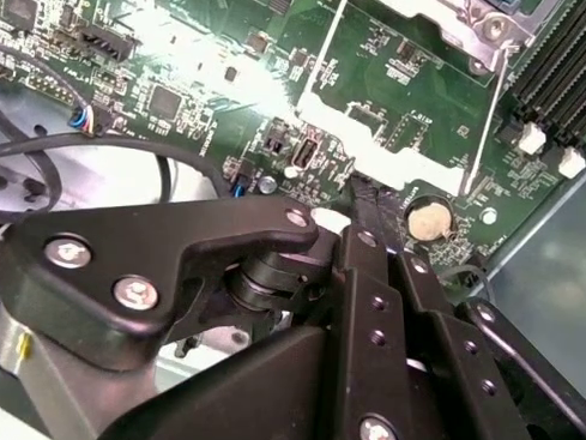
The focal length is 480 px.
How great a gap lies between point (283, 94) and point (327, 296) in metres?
0.112

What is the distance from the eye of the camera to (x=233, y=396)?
0.066 meters

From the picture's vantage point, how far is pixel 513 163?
7.78 inches

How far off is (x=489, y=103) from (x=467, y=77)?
0.57 inches

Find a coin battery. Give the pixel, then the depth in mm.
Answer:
[426, 220], 209 mm

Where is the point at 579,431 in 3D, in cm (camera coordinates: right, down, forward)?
(5.6, 4.1, 8.6)

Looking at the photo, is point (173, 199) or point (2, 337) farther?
point (173, 199)

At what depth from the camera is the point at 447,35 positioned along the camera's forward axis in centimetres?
16.1

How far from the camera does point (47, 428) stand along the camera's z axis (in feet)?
0.245

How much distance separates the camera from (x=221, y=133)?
0.203 m

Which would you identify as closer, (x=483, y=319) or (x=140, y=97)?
(x=483, y=319)

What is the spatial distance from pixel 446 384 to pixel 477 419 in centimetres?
1.1

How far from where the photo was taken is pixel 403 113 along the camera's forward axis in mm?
191

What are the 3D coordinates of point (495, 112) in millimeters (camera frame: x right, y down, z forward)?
(81, -43, 186)

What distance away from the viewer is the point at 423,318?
10.0cm

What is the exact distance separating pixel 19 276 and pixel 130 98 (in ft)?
0.472

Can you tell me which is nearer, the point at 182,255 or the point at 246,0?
the point at 182,255

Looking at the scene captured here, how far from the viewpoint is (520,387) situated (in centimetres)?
9.9
